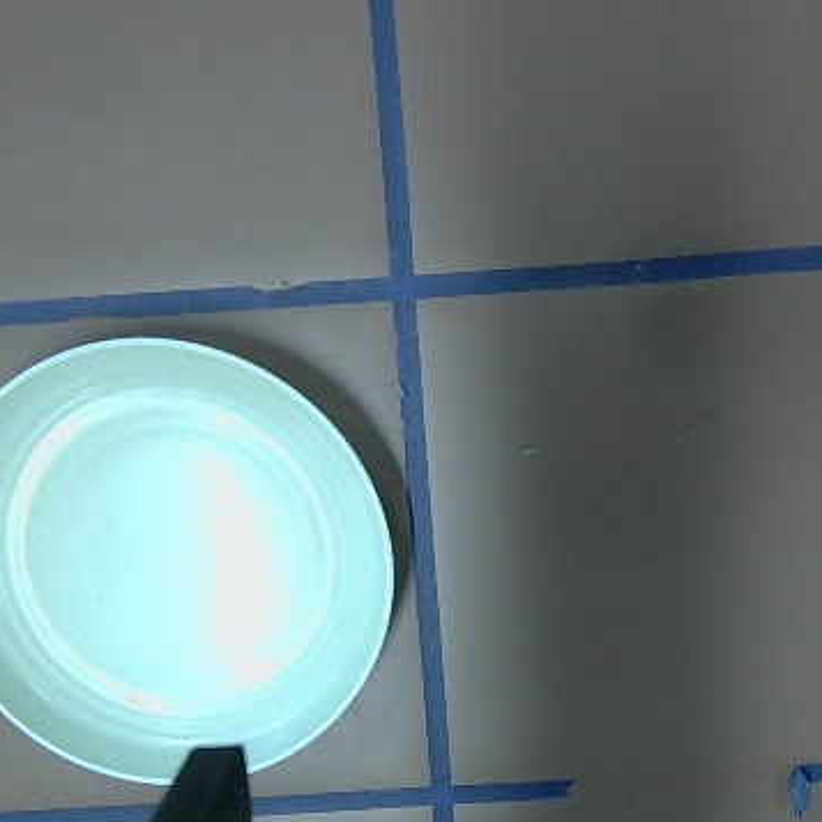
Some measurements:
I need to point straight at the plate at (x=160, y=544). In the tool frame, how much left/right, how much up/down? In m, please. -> Move 0.165 meters left and 0.041 meters down.
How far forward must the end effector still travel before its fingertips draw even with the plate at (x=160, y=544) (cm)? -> About 30.9 centimeters along the axis.
